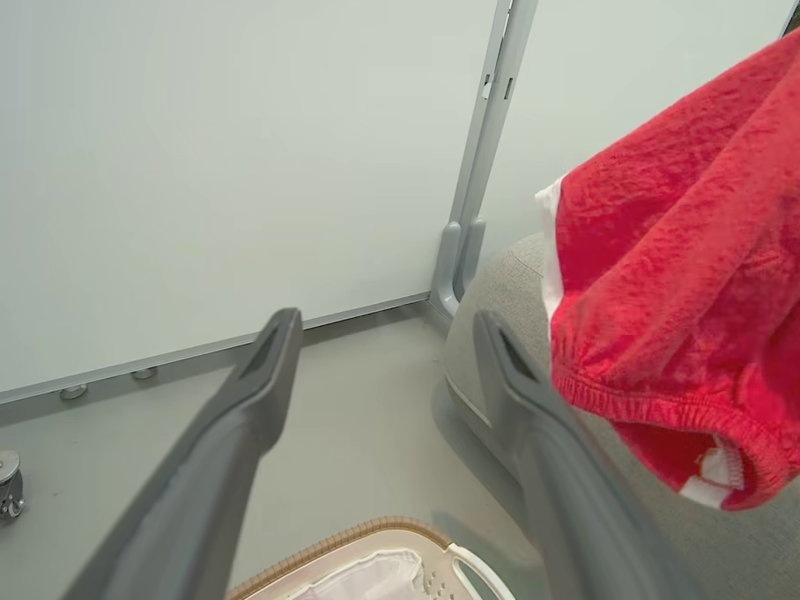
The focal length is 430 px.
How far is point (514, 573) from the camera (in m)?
0.536
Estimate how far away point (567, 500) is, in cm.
6.4
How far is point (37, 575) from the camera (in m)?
0.463
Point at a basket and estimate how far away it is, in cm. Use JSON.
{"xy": [357, 538], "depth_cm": 40.6}
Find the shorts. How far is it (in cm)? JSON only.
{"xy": [718, 243], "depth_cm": 20.2}
